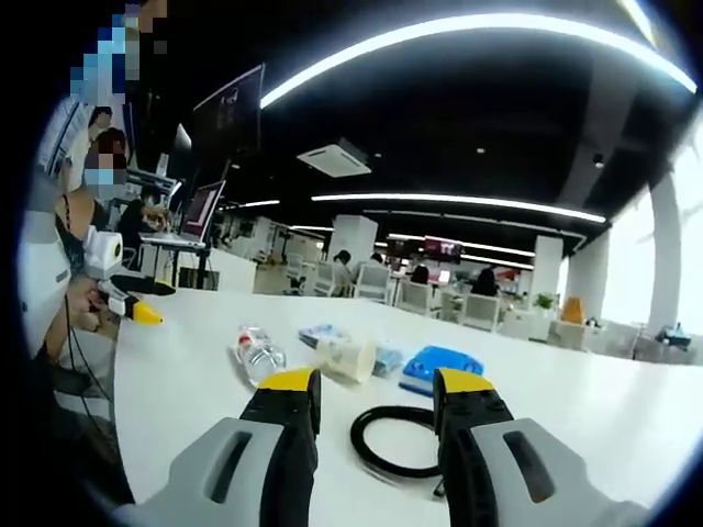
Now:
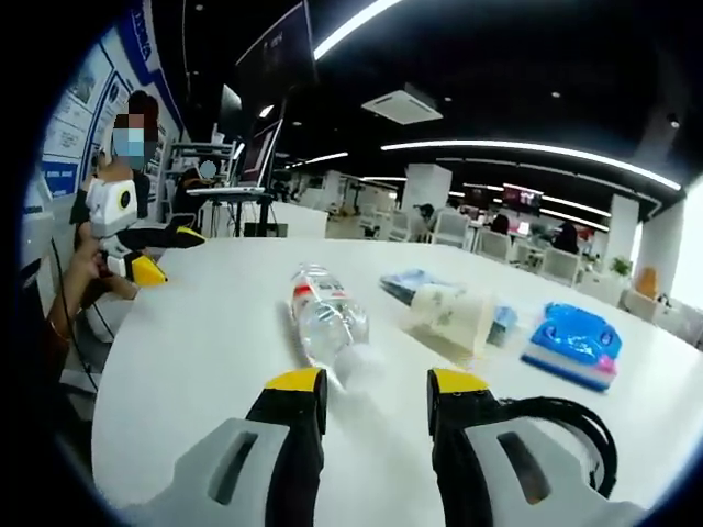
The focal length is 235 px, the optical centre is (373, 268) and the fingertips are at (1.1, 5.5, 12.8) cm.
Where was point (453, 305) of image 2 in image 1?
[342, 350]
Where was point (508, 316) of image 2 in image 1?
[392, 357]
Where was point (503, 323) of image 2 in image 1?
[384, 361]
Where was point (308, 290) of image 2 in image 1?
[248, 339]
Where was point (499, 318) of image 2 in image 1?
[383, 358]
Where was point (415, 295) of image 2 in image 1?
[318, 343]
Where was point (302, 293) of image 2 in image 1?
[245, 341]
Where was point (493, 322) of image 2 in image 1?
[376, 361]
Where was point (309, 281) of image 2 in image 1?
[249, 334]
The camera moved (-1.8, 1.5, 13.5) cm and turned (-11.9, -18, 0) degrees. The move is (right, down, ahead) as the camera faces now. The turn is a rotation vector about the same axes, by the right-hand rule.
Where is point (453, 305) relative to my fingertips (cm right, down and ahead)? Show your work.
Same point in image 1: (342, 350)
Lens distortion: too large to triangulate
Depth ≈ 22.3 cm
Right of the camera ≈ 8.0 cm
Down from the camera ≈ 3.8 cm
Offset = (right, down, depth) - fingertips = (8.0, 3.8, 22.3) - (1.1, 5.5, 12.8) = (6.9, -1.7, 9.5) cm
Between the fingers? no
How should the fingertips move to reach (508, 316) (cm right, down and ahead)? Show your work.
Same point in image 1: (392, 357)
Lens distortion: too large to triangulate
Depth ≈ 27.1 cm
Right of the camera ≈ 18.0 cm
Down from the camera ≈ 6.5 cm
Offset = (right, down, depth) - fingertips = (18.0, 6.5, 27.1) - (1.1, 5.5, 12.8) = (16.9, 1.0, 14.3) cm
Between the fingers? no
